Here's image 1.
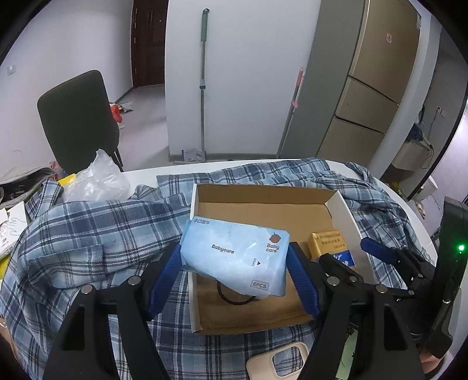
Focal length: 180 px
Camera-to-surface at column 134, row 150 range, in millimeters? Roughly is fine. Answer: 1532 mm
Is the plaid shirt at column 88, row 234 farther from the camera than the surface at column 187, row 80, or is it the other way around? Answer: the surface at column 187, row 80
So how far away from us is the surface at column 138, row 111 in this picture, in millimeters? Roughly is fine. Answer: 2130 mm
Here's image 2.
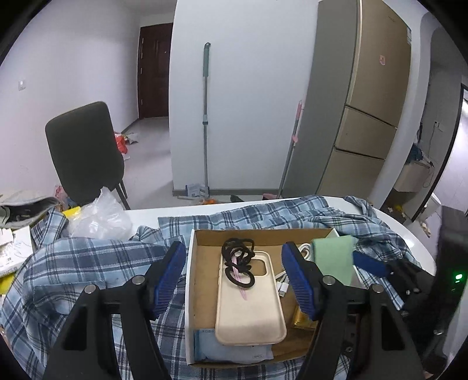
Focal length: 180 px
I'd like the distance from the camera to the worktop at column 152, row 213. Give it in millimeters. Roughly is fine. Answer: 326 mm
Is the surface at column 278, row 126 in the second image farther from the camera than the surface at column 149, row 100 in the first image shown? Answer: no
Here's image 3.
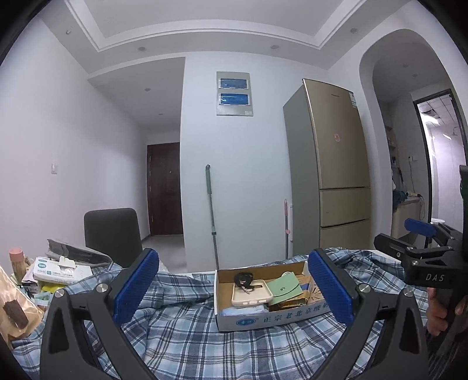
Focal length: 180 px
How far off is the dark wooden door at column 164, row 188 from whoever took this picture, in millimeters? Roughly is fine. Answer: 3930 mm
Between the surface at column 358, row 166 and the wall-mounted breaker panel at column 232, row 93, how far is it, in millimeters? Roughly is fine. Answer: 1259 mm
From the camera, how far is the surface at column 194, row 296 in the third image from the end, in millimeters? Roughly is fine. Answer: 147 mm
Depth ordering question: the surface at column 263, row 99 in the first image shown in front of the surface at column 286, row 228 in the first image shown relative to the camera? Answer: no
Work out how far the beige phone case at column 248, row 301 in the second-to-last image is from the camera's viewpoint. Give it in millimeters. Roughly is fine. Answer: 187 mm
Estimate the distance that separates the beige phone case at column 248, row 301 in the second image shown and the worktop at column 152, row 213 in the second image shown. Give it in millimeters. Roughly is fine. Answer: 244 mm
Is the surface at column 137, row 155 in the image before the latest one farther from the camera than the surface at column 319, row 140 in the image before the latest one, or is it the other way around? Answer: the surface at column 137, row 155 in the image before the latest one
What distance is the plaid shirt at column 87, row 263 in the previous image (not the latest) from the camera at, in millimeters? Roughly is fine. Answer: 155 mm
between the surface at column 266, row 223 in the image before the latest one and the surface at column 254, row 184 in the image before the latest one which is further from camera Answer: the surface at column 254, row 184 in the image before the latest one
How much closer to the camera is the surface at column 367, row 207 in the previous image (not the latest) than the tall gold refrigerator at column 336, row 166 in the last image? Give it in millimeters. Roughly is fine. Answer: 686 mm
